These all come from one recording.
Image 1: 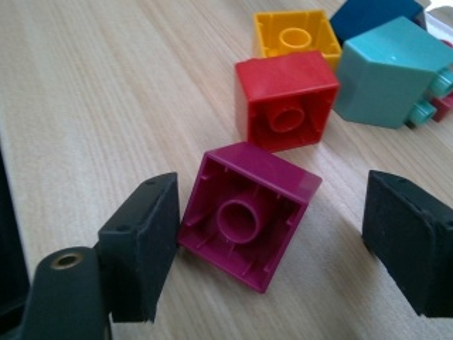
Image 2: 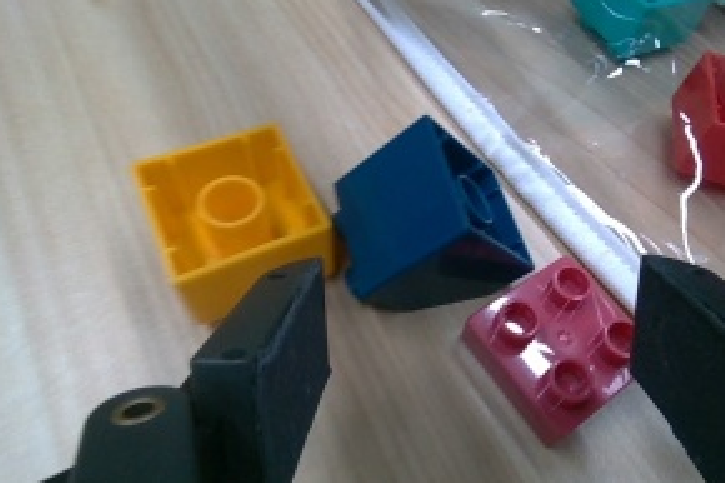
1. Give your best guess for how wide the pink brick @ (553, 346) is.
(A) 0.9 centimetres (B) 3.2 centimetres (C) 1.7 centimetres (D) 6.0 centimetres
B
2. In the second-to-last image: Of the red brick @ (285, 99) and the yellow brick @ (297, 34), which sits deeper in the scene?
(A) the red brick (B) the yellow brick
B
